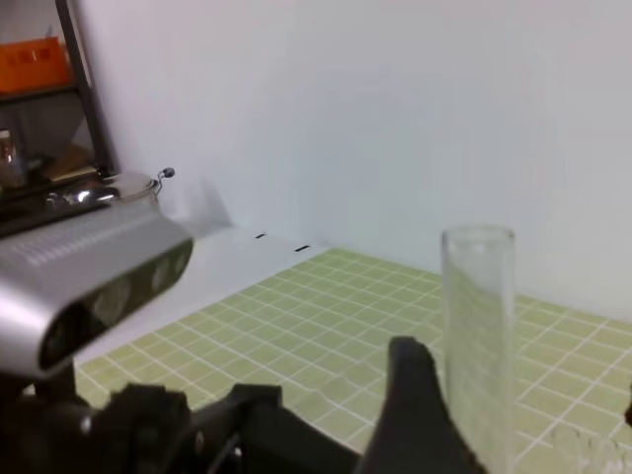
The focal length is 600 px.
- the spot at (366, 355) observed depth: 0.755m
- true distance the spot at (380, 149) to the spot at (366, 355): 0.369m
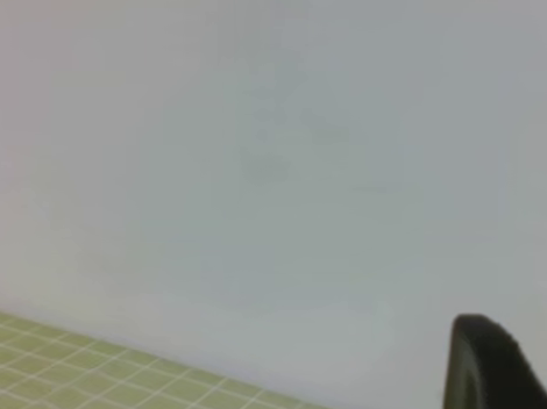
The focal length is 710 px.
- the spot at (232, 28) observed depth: 0.694m
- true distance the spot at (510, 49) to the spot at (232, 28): 0.263m
